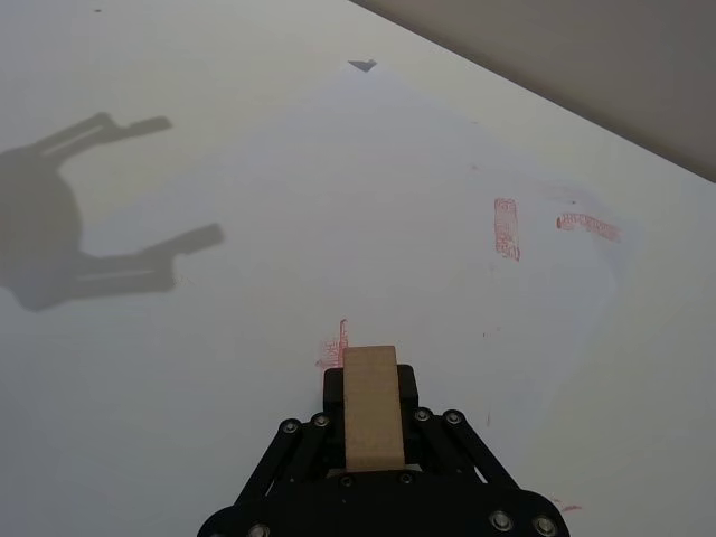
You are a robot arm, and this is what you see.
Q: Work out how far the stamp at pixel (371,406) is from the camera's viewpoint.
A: 144 mm
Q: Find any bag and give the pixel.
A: I can't see the bag here.
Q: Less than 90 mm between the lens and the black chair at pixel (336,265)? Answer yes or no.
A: I can't answer that: there isn't a black chair in the photo.
